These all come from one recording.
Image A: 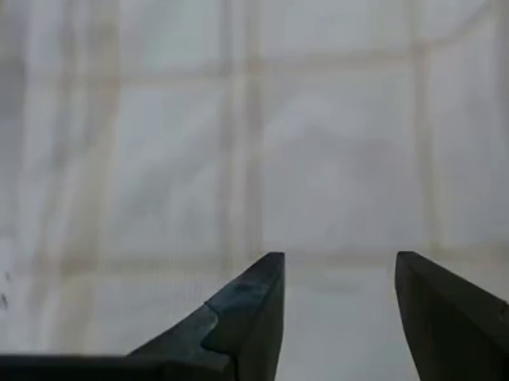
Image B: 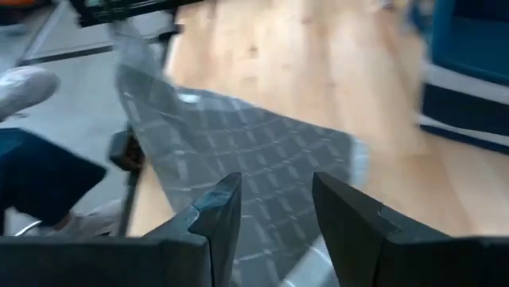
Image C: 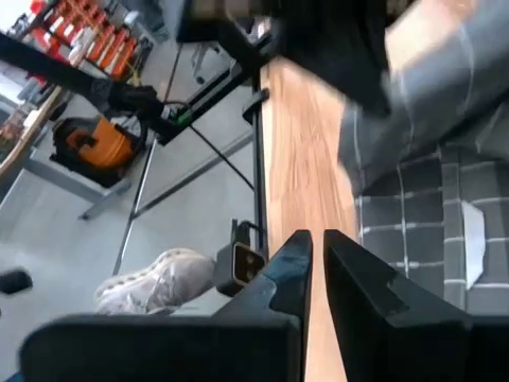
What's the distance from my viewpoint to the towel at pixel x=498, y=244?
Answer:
The distance between the lens and the towel at pixel x=498, y=244 is 8.4 inches.
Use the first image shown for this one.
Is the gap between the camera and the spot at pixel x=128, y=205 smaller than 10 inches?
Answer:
Yes.
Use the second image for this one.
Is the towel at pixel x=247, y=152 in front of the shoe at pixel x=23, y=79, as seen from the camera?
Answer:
Yes.
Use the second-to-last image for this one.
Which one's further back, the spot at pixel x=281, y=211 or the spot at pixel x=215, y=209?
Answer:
Of the two, the spot at pixel x=281, y=211 and the spot at pixel x=215, y=209, the farther is the spot at pixel x=281, y=211.
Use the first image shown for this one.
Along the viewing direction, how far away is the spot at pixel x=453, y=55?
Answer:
The depth of the spot at pixel x=453, y=55 is 6.3 inches.
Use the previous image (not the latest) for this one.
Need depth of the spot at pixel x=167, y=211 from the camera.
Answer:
The depth of the spot at pixel x=167, y=211 is 13.9 inches.
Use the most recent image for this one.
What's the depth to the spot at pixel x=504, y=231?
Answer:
From where the picture was taken, the spot at pixel x=504, y=231 is about 8.5 inches away.
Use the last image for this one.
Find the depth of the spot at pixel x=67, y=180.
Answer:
In camera coordinates, the spot at pixel x=67, y=180 has a depth of 118.4 inches.
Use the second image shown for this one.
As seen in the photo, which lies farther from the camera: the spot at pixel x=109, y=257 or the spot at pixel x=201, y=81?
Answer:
When the spot at pixel x=109, y=257 and the spot at pixel x=201, y=81 are compared by camera distance, the farther is the spot at pixel x=201, y=81.
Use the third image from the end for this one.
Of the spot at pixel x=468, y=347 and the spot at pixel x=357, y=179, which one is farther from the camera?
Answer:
Measured from the camera, the farther of the spot at pixel x=357, y=179 and the spot at pixel x=468, y=347 is the spot at pixel x=357, y=179.
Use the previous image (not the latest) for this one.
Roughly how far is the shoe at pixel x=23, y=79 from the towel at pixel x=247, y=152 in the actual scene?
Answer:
The towel at pixel x=247, y=152 lies at a distance from the shoe at pixel x=23, y=79 of about 21.3 inches.
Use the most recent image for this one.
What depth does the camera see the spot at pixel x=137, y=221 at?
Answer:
From the look of it, the spot at pixel x=137, y=221 is 97.6 inches from the camera.
